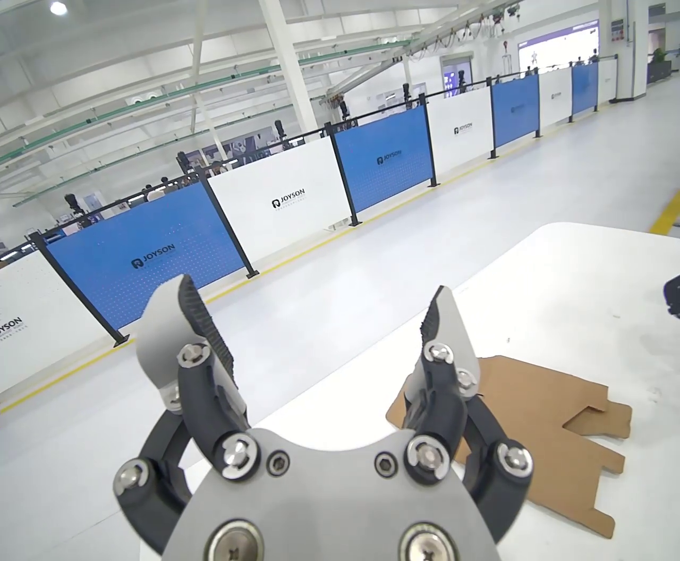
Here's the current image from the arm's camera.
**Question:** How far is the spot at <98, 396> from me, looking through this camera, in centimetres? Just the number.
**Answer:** 178.2

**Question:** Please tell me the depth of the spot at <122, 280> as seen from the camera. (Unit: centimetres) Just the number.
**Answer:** 223.8

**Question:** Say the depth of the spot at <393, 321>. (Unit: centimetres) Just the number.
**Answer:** 153.2

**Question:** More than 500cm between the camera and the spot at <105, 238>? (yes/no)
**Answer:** no

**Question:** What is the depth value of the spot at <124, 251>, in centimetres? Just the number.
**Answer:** 217.5

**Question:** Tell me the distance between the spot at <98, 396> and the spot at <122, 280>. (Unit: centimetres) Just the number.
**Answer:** 99.4

